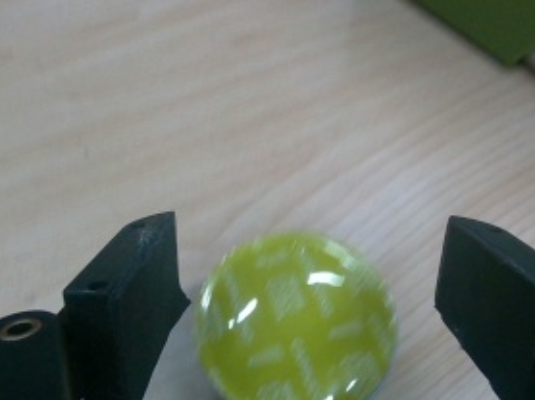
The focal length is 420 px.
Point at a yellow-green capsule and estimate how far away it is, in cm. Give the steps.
Position in the image: (295, 325)
Endpoints: (224, 258), (364, 398)
Span in pixels = √((364 − 224)² + (398 − 258)²) = 198 px
True span ≈ 5.1 cm
Distance = focal length × true span ÷ span in pixels = 420 × 5.1 ÷ 198 = 10.8 cm
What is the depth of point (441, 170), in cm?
18.3
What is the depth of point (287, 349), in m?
0.106
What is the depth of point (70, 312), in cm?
6.9
